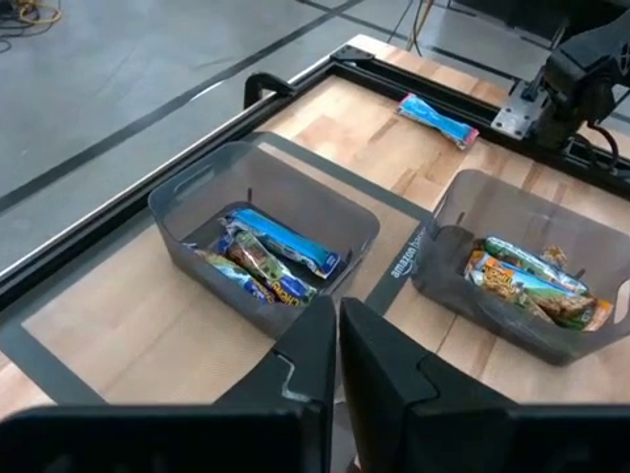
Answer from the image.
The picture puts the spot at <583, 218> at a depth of 17.9in.
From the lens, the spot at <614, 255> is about 17.6in away.
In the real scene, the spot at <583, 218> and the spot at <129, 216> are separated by 19.5in, point to point.
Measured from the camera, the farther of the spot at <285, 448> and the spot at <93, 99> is the spot at <93, 99>.
